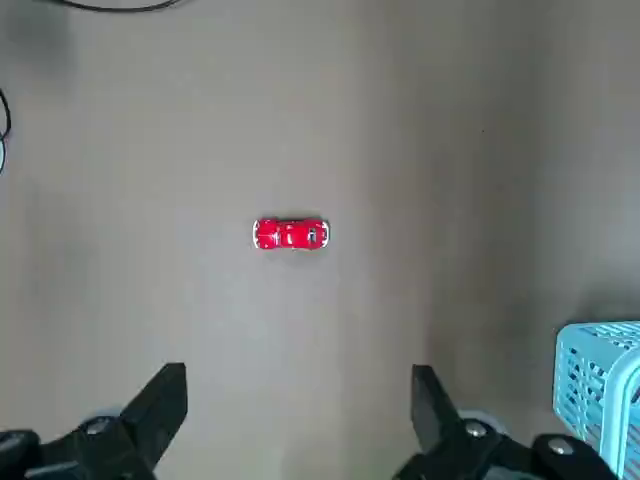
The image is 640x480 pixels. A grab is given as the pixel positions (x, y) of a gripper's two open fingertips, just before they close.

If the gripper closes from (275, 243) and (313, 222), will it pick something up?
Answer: No

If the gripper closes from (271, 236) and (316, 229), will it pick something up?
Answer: No

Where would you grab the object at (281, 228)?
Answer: [[290, 251], [291, 214]]

